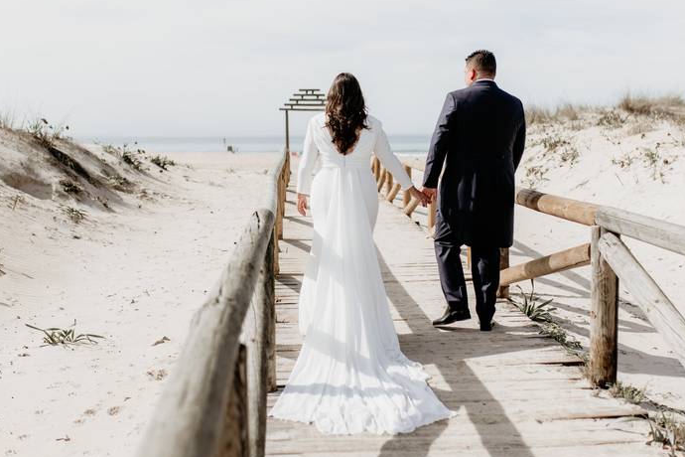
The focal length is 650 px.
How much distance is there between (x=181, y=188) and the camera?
55.7 feet

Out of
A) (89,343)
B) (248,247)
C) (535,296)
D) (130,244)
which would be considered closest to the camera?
(248,247)

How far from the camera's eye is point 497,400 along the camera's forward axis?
4057mm

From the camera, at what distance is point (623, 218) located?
3816 millimetres

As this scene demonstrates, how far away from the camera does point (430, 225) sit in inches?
402

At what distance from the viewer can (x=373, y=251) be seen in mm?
4417

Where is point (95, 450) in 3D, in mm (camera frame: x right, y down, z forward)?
(-1633, 1467, 4406)

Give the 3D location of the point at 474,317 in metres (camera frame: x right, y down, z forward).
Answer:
(1.21, 0.81, 5.95)

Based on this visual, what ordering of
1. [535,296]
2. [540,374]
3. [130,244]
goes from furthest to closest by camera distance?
[130,244], [535,296], [540,374]

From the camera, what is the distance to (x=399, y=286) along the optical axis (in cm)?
721

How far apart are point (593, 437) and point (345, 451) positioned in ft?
4.44

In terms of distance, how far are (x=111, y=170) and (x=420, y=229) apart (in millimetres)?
8024

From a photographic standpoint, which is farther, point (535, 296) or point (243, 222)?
point (243, 222)

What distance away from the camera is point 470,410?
393cm

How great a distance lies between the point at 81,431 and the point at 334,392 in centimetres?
198

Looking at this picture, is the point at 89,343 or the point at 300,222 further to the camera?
the point at 300,222

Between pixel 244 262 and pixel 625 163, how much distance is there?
12.9 meters

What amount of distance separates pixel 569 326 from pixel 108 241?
7.21m

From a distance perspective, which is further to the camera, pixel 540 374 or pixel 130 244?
pixel 130 244

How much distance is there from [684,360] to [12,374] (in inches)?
203

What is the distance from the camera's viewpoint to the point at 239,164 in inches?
1184

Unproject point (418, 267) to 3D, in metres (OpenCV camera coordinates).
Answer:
(0.97, 0.49, 8.21)

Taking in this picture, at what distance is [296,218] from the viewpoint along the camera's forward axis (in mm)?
12739
